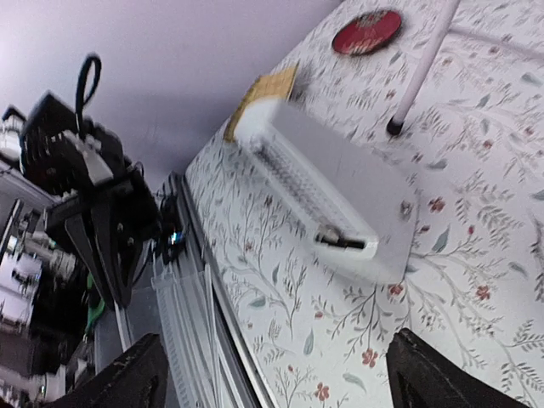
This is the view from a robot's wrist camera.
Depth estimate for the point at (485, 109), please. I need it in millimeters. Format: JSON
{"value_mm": 268}
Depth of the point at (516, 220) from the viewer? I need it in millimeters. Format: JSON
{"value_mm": 203}
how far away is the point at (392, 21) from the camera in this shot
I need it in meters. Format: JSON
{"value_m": 0.442}
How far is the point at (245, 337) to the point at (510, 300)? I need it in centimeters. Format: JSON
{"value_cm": 31.1}
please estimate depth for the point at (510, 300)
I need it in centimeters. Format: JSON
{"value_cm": 17.9}
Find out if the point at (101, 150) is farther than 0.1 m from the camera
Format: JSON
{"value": true}
